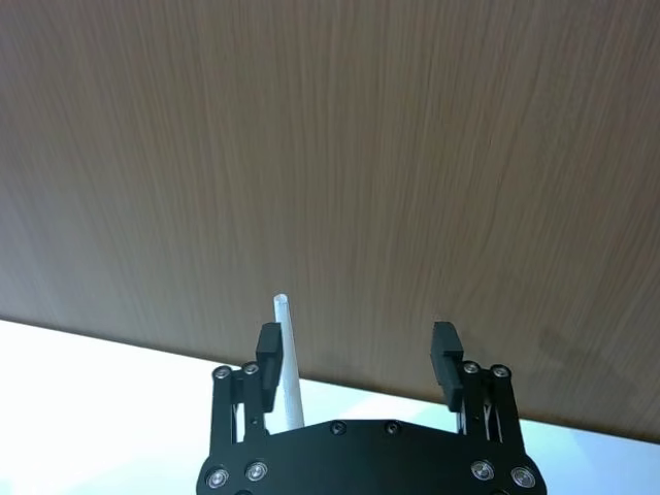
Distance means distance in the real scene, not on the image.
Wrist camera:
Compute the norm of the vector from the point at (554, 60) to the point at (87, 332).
~19.6 inches
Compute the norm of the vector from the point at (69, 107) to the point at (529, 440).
~18.2 inches
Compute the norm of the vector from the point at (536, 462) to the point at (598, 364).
~3.9 inches
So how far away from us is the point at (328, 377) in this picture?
Estimated at 16.0 inches.
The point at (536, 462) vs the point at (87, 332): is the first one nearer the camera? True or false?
True
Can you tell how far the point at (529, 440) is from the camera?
Roughly 14.0 inches from the viewpoint.
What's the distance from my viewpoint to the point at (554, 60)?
It's roughly 8.5 inches from the lens.
